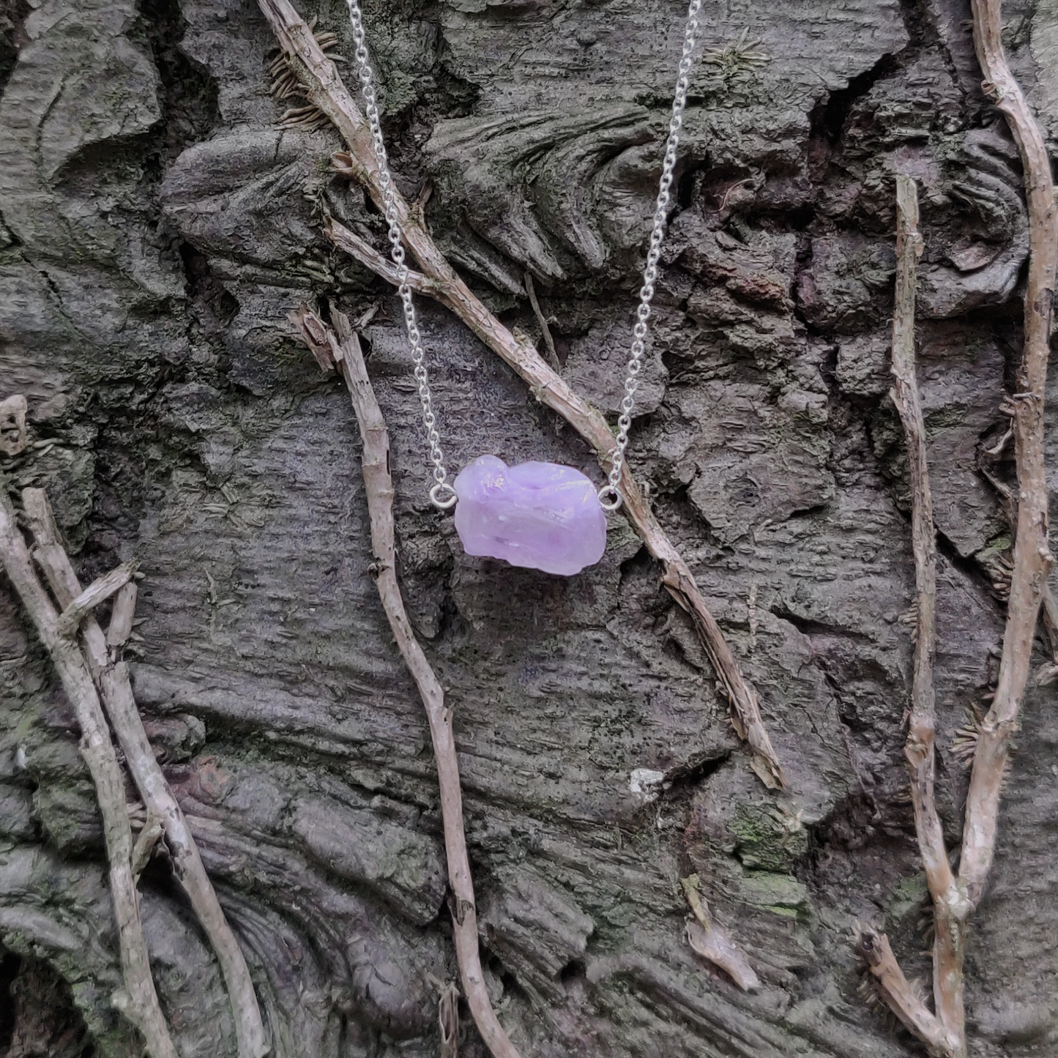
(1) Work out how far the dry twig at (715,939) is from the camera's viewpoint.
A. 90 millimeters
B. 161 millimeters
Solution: A. 90 millimeters
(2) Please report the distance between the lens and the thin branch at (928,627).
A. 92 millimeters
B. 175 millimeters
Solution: A. 92 millimeters
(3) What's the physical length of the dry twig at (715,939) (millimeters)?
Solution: 13 millimeters
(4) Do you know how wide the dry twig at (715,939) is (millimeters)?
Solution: 3 millimeters
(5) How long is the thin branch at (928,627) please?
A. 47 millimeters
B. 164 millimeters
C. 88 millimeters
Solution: C. 88 millimeters
